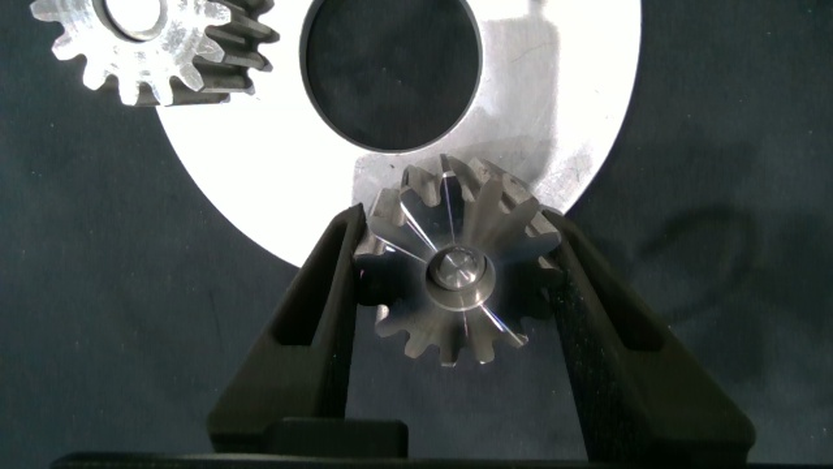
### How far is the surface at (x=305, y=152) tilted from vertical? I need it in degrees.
87

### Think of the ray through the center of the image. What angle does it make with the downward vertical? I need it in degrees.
19

